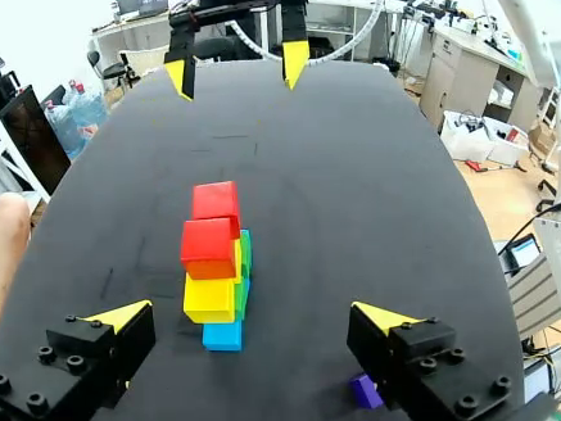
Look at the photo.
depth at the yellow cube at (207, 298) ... 16.7 cm
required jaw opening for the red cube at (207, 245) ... 3.3 cm
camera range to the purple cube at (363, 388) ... 16.6 cm
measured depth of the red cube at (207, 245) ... 16.1 cm
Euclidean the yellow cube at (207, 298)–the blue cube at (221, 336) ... 6.2 cm
